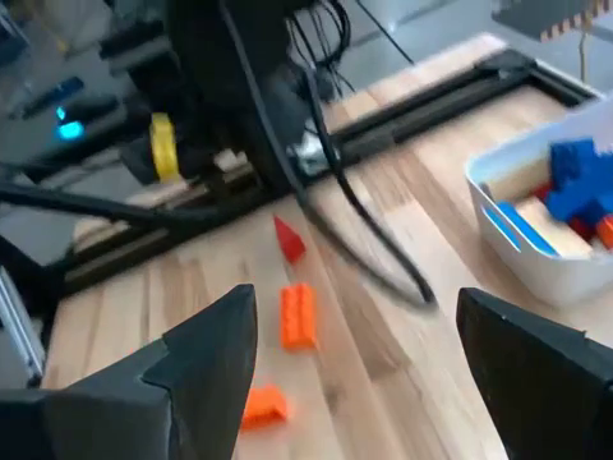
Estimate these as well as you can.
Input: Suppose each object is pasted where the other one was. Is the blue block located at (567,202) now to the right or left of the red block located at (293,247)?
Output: left
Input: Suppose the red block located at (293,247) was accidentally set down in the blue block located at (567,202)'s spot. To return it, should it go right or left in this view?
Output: left
